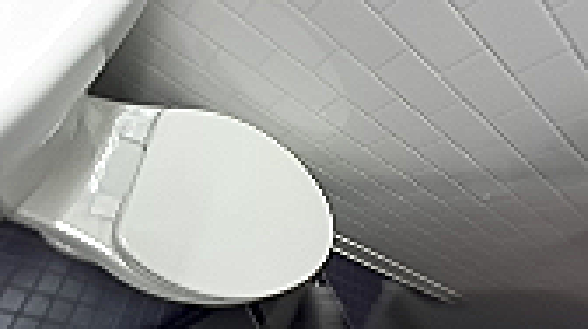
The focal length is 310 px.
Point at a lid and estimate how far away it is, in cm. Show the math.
Pixel: (225, 229)
Opposite edges: (137, 176), (326, 249)
Size in pixels = √((326 - 137)² + (249 - 176)²) = 203 px
True size ≈ 42.2 cm
Depth = focal length · true size / size in pixels = 310 · 42.2 / 203 = 64.4 cm
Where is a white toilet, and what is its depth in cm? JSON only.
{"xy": [159, 190], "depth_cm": 55.0}
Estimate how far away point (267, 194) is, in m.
0.678
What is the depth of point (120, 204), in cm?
52.8
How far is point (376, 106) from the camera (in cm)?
61.9
